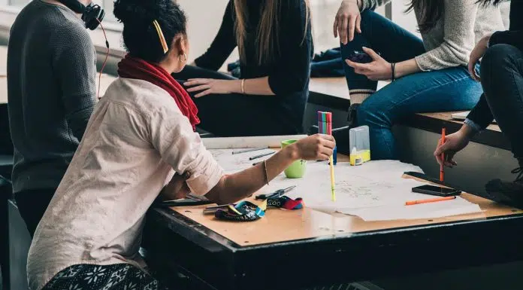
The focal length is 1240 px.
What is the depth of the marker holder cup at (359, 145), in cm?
387.7
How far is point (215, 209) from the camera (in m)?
3.263
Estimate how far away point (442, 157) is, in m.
3.666
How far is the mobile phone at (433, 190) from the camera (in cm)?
335.3
